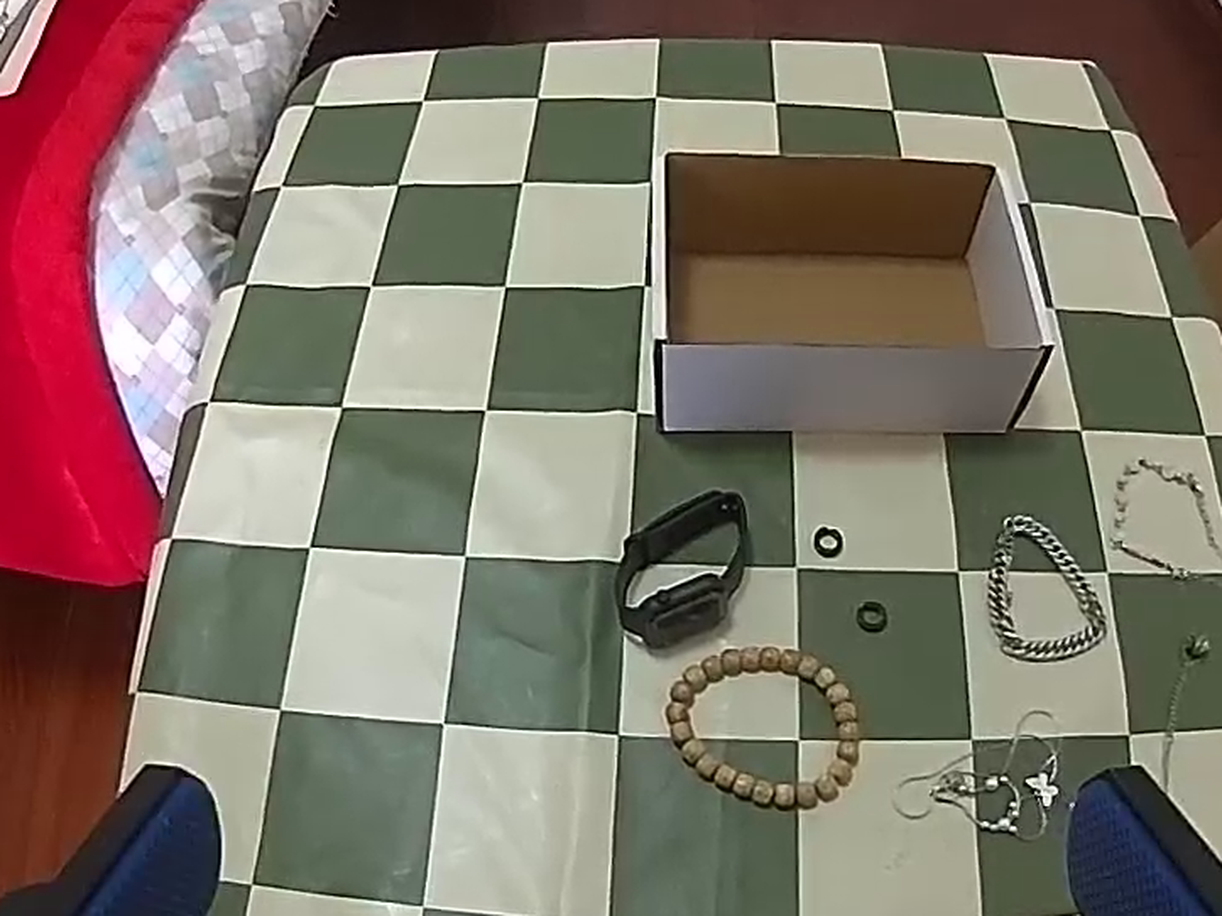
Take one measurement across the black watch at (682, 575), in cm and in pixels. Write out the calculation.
Actual size ~ 6.3 cm
Opposite edges: (682, 504), (682, 644)
Apparent size = 644 - 504 = 140 px
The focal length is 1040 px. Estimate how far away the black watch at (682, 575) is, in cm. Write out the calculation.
Depth = focal length * actual size / apparent size = 1040 * 6.3 / 140 = 46.8 cm
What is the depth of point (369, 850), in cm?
40.6
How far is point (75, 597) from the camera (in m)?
0.949
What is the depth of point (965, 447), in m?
0.502
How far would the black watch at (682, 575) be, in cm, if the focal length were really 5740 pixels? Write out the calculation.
Depth = focal length * actual size / apparent size = 5740 * 6.3 / 140 = 258.3 cm
